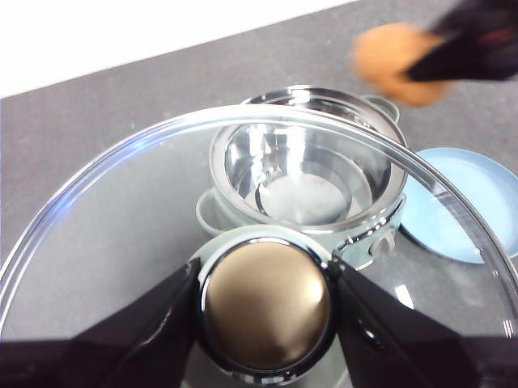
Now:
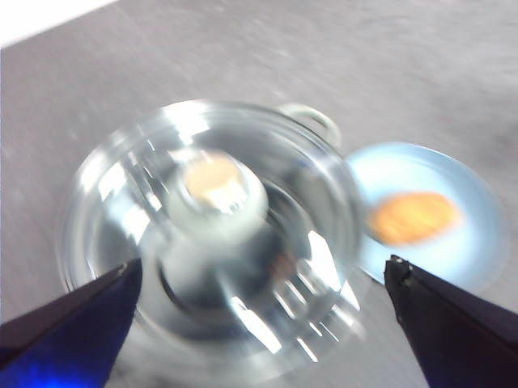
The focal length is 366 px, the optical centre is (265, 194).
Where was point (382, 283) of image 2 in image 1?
[422, 244]
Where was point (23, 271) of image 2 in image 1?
[162, 185]
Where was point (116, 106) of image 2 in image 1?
[241, 96]
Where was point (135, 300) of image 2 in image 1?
on the gripper
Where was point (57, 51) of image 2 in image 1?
[207, 57]
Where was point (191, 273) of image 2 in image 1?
[276, 202]
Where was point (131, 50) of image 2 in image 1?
[258, 62]
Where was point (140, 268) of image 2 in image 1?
on the gripper
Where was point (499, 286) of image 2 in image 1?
out of view
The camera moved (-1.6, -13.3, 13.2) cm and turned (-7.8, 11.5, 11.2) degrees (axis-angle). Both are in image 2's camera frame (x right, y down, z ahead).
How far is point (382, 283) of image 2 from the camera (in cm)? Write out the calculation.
Match in image 1: (422, 244)
Lens distortion: small
Corrected for the turn = (422, 244) rotated by (7.8, -11.5, -11.2) degrees = (342, 170)
Parallax in y = 170 - 283 = -113 px
Pixels from centre = 170 - 194 = -24 px
Depth = (focal length * move down - pixels from centre * move ahead) / parallax = (366 * (-13.3) - (-24) * 13.2) / (-113) = (-4867.8 - (-316.8)) / (-113) = -4551 / (-113) = 40.3 cm
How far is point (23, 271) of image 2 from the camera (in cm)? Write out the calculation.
Match in image 1: (162, 185)
Lens distortion: small
Corrected for the turn = (162, 185) rotated by (7.8, -11.5, -11.2) degrees = (71, 162)
Parallax in y = 162 - 271 = -109 px
Pixels from centre = 162 - 194 = -32 px
Depth = (focal length * move down - pixels from centre * move ahead) / parallax = (366 * (-13.3) - (-32) * 13.2) / (-109) = (-4867.8 - (-422.4)) / (-109) = -4445.4 / (-109) = 40.8 cm
